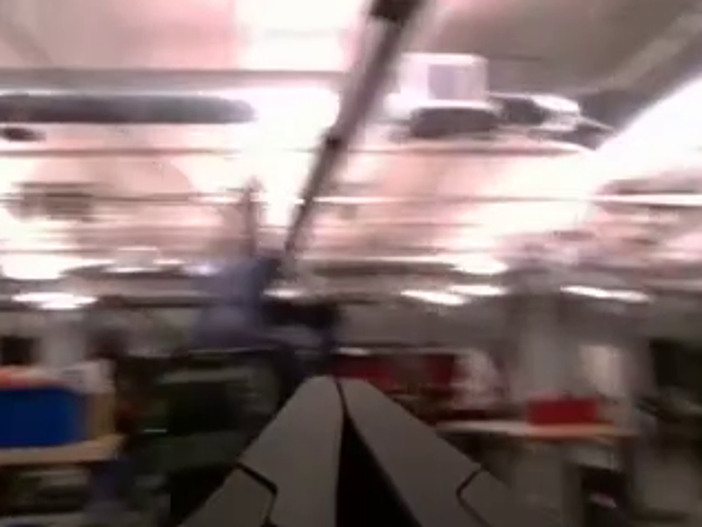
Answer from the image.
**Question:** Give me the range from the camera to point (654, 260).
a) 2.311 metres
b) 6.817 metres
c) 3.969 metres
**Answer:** c) 3.969 metres

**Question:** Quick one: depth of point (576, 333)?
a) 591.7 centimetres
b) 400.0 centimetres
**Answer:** b) 400.0 centimetres

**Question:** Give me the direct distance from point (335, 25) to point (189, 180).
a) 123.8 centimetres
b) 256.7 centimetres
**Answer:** a) 123.8 centimetres

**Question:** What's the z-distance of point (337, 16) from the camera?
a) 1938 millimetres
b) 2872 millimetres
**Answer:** b) 2872 millimetres

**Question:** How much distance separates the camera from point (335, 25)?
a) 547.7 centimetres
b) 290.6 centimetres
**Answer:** b) 290.6 centimetres

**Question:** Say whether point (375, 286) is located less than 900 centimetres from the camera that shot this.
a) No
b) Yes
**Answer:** b) Yes

